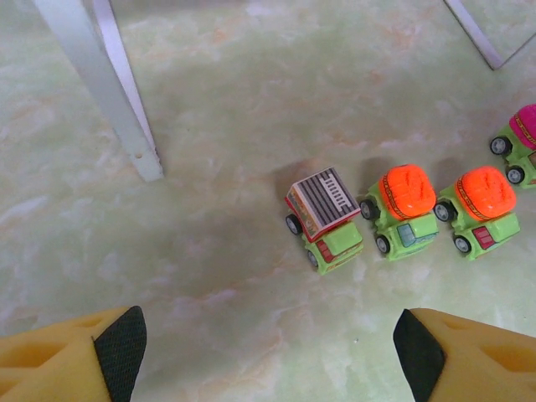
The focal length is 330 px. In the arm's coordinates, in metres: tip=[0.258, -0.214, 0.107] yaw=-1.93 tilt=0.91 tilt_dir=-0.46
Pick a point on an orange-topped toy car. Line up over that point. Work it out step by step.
Orange-topped toy car: pixel (477, 204)
Going straight down, the gripper lands at: (250, 318)
Gap right in the picture ≈ 0.124 m
Gap up in the picture ≈ 0.062 m
Picture right, in the arm's axes = (cos(yaw), sin(yaw)) = (cos(-1.93), sin(-1.93)) = (-0.352, -0.936)
Picture up, in the arm's axes = (-sin(yaw), cos(yaw)) = (0.936, -0.352)
Move = gap right · picture right + gap up · picture up = 0.124 · (-0.352, -0.936) + 0.062 · (0.936, -0.352) = (0.014, -0.138) m
New position = tip + move = (0.258, -0.214) + (0.014, -0.138) = (0.272, -0.352) m
Distance to move = √(0.014² + (-0.138)²) = 0.139 m
Already lined up (within 0.02 m)? 0.139 ≥ 0.02, so no
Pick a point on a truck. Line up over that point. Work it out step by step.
Truck: pixel (321, 203)
Going straight down, the gripper lands at: (250, 318)
Gap right in the picture ≈ 0.032 m
Gap up in the picture ≈ 0.055 m
Picture right, in the arm's axes = (cos(yaw), sin(yaw)) = (cos(-1.93), sin(-1.93)) = (-0.352, -0.936)
Picture up, in the arm's axes = (-sin(yaw), cos(yaw)) = (0.936, -0.352)
Move = gap right · picture right + gap up · picture up = 0.032 · (-0.352, -0.936) + 0.055 · (0.936, -0.352) = (0.040, -0.049) m
New position = tip + move = (0.258, -0.214) + (0.040, -0.049) = (0.298, -0.263) m
Distance to move = √(0.040² + (-0.049)²) = 0.063 m
Already lined up (within 0.02 m)? 0.063 ≥ 0.02, so no
